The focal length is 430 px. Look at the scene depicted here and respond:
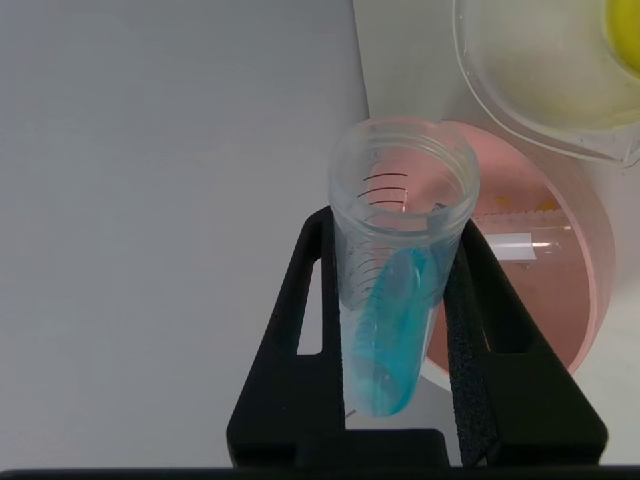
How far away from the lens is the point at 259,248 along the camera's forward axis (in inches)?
12.26

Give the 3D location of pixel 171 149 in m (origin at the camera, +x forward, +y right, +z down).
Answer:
(0.268, -0.090, -0.055)

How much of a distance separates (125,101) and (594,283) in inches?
9.96

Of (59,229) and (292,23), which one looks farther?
(292,23)

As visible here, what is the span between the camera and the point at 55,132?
9.32 inches

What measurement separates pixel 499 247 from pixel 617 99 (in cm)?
8.9

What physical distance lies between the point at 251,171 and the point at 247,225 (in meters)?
0.04

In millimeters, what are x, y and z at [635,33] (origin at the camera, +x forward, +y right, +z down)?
(175, 137, -90)

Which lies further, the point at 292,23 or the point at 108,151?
the point at 292,23

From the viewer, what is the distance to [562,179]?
0.17 meters

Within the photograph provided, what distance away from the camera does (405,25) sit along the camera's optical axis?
0.29 metres

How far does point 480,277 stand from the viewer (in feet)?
0.32

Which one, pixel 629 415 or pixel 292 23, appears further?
pixel 292 23

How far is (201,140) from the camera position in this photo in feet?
0.91

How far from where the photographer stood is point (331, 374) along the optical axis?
76 millimetres

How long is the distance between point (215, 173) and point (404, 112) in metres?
0.14

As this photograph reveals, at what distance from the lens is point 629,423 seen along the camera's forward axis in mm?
245
